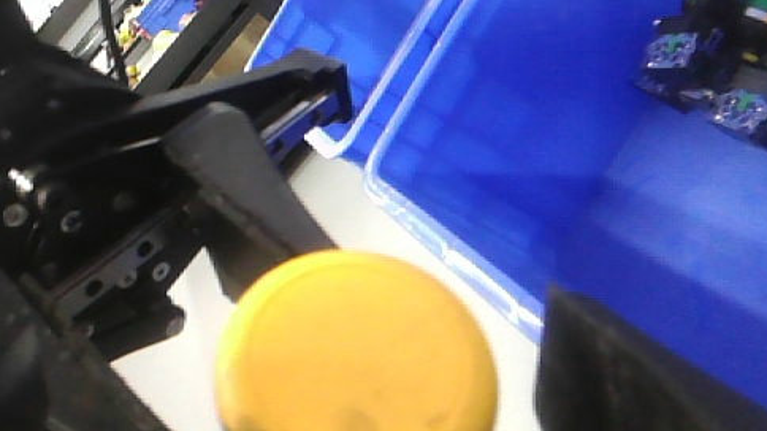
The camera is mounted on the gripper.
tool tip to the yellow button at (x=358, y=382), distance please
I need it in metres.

Roughly 0.017 metres.

